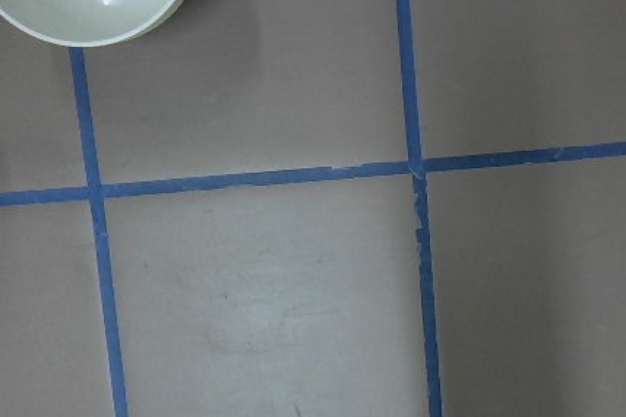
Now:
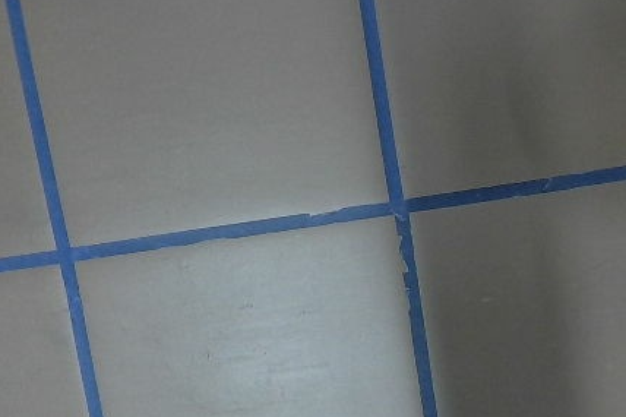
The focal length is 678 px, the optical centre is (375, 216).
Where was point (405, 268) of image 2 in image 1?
[419, 224]
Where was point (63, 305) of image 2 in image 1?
[90, 239]
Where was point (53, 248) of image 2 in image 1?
[84, 183]
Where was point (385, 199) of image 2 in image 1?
[404, 158]
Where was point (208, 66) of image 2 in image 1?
[245, 20]
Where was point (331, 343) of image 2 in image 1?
[343, 291]
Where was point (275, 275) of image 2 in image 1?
[295, 224]
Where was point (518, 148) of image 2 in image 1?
[532, 118]
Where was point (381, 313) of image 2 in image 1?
[392, 266]
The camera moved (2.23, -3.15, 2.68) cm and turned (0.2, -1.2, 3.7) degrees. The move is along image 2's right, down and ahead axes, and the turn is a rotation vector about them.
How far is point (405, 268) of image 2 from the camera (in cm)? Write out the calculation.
In image 1: (419, 224)
Lens distortion: small
Corrected for the turn = (419, 224) rotated by (-0.2, 1.2, -3.7) degrees = (434, 223)
Shift in y = 223 − 268 = -45 px
Pixels from centre = 223 − 216 = 7 px
Depth = (focal length × move down − pixels from centre × move ahead) ÷ shift = (678 × (-3.15) − 7 × 2.68) ÷ (-45) = (-2135.7 − 18.76) ÷ (-45) = -2154.46 ÷ (-45) = 47.9 cm
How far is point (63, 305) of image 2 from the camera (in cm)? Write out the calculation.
In image 1: (90, 239)
Lens distortion: small
Corrected for the turn = (90, 239) rotated by (-0.2, 1.2, -3.7) degrees = (109, 259)
Shift in x = 109 − 63 = 46 px
Pixels from centre = 109 − 375 = -266 px
Depth = (focal length × move right − pixels from centre × move ahead) ÷ shift = (678 × 2.23 − (-266) × 2.68) ÷ 46 = (1511.94 − (-712.88)) ÷ 46 = 2224.82 ÷ 46 = 48.4 cm
